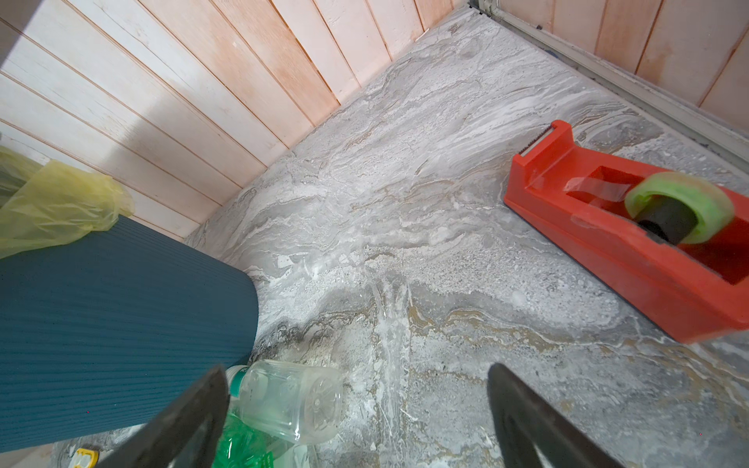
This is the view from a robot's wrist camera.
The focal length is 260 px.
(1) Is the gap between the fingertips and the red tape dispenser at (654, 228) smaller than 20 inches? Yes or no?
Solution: Yes
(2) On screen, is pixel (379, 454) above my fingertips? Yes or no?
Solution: No
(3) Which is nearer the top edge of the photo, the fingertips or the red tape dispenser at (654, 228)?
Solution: The red tape dispenser at (654, 228)
